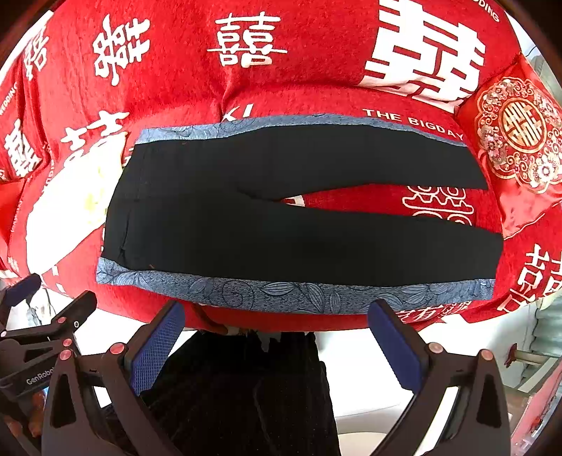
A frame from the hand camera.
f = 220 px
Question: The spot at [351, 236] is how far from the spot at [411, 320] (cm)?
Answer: 23.5 centimetres

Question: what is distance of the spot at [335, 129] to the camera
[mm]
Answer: 386 millimetres

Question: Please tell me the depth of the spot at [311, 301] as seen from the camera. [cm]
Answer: 30.6 centimetres

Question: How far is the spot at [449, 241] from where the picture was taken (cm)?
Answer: 30.7 centimetres

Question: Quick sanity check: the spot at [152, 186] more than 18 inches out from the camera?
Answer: No

